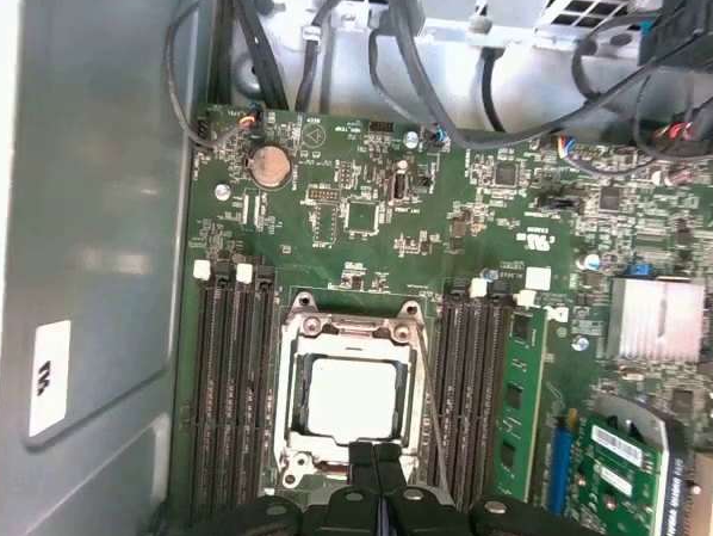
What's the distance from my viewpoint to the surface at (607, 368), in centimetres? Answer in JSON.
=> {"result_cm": 25.5}
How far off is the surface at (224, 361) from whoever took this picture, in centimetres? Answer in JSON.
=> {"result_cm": 23.7}
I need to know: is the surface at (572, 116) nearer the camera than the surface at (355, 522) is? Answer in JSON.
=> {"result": false}
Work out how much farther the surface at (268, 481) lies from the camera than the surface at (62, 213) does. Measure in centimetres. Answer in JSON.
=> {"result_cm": 11.2}
